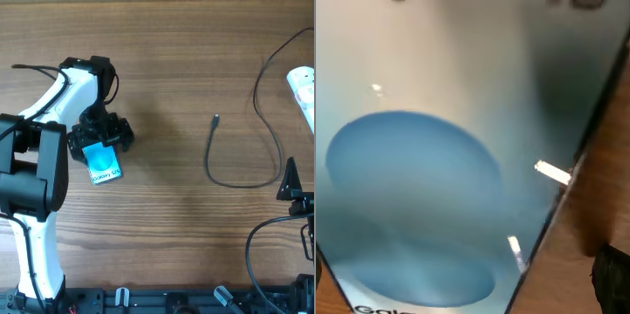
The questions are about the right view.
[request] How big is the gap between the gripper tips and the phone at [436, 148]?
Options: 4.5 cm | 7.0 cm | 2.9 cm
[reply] 4.5 cm
